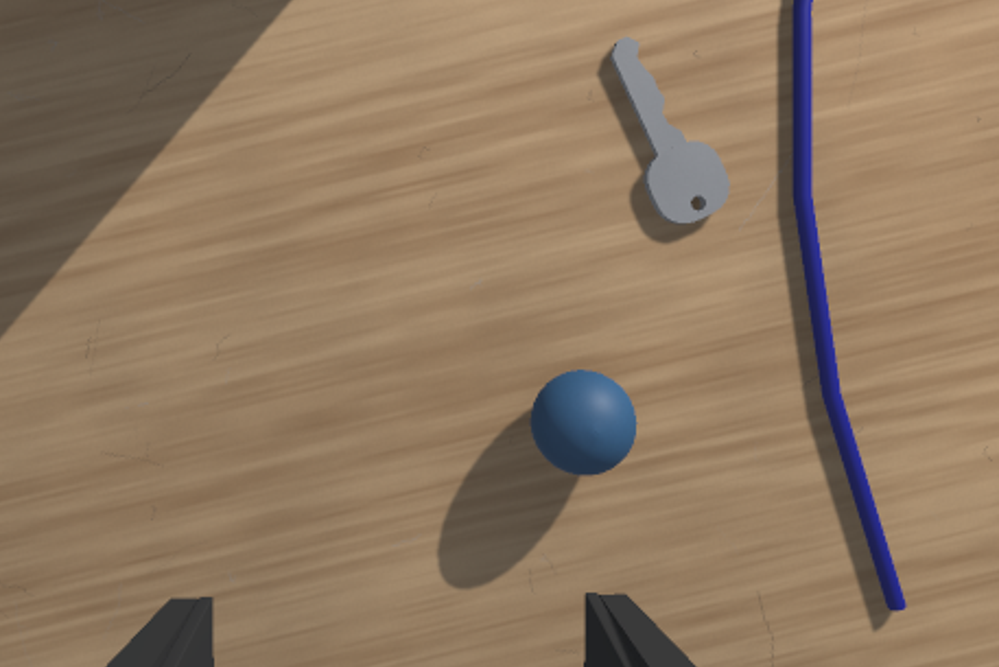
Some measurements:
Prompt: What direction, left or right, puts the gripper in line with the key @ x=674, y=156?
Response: Right

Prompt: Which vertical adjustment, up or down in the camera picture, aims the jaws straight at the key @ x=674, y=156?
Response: Up

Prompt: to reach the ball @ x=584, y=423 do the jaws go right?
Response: Yep

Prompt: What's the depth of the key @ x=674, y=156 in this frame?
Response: 21.3 cm

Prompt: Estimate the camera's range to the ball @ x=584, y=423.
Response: 19.1 cm

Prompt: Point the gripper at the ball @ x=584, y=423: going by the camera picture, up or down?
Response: Up

